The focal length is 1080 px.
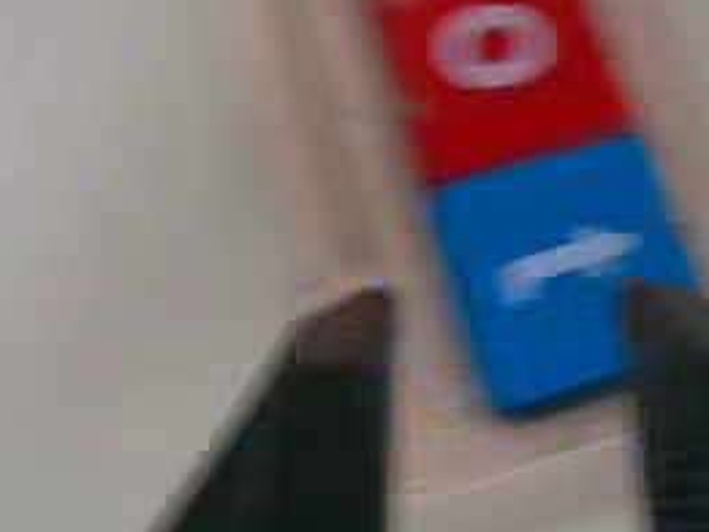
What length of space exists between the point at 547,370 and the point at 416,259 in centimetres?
2.6

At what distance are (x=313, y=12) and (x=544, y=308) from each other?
6.2 cm

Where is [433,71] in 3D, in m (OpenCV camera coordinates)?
(0.011, -0.026, 0.142)

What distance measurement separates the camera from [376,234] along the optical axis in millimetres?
145

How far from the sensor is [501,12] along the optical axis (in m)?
0.14

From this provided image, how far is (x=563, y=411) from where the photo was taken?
0.420ft

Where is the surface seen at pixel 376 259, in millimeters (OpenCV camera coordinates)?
(3, -1, 143)

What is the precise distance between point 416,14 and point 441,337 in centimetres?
4.4

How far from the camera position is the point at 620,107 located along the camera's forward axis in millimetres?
137

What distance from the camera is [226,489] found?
7.3 centimetres

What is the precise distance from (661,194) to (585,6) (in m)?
0.03

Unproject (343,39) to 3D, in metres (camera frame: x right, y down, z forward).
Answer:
(-0.001, -0.034, 0.158)

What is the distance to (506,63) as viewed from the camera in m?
0.14

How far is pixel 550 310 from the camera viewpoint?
0.13 m

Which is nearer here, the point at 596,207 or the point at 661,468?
the point at 661,468

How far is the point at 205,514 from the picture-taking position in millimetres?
72

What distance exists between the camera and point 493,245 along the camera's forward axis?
0.13m

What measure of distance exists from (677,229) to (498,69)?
1.25 inches
